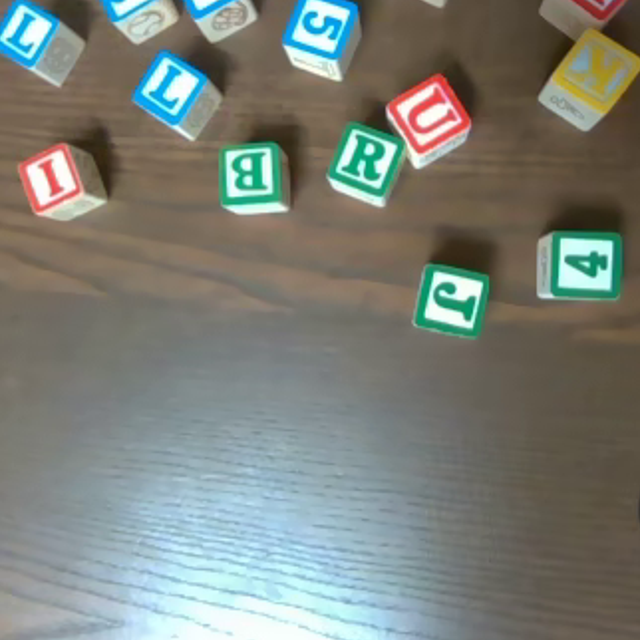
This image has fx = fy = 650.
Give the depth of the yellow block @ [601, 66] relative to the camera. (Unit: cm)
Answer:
29.0 cm, roughly.
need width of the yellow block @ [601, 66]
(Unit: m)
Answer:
0.029 m, roughly.
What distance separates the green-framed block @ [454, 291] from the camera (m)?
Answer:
That's 0.299 m.
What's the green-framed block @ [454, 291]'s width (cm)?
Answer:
3.1 cm or so.
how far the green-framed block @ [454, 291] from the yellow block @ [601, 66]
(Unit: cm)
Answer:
Somewhere around 12.1 cm.
